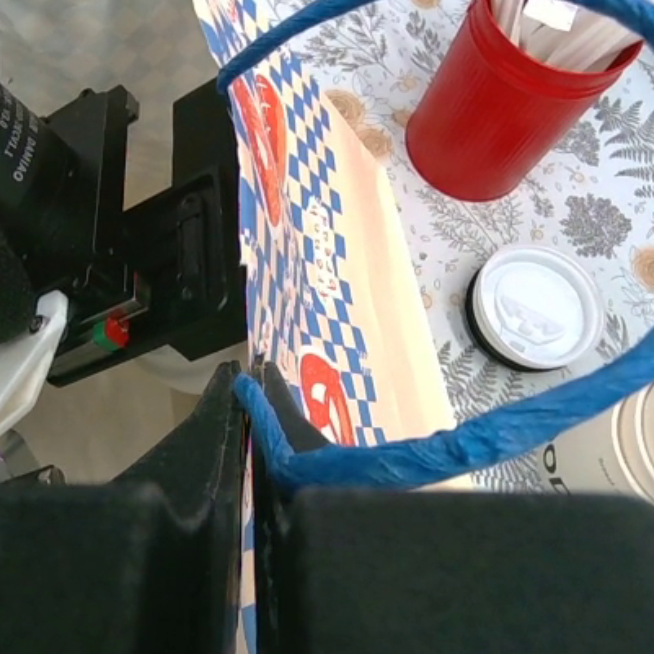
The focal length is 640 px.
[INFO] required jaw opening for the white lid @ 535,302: 0.092 m.
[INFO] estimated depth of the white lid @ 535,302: 0.459 m.
